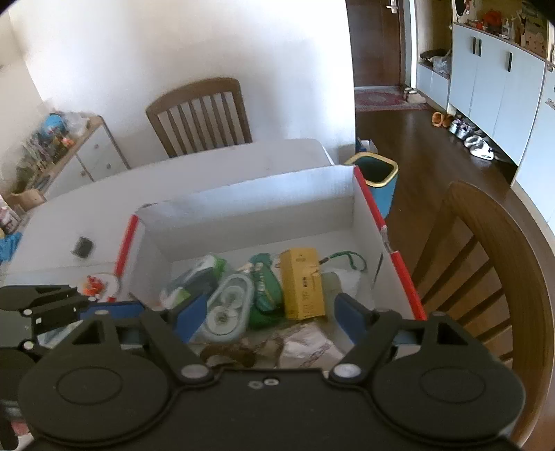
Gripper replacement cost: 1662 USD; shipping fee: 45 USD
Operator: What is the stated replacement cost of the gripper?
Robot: 1662 USD
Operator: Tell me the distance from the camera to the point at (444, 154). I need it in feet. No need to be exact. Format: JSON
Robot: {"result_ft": 5}
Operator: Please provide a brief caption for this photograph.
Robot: Open box of assorted items on a table
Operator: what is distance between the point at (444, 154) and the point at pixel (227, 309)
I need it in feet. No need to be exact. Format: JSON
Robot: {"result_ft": 6}
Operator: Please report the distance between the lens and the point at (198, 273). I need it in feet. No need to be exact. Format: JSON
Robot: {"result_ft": 1}
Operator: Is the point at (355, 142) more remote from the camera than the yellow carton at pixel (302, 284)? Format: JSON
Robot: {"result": true}
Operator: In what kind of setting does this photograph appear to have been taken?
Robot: It appears to have been taken inside a home, at a white table with wooden chairs.
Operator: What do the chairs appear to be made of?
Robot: The chairs appear to be made of brown wood.
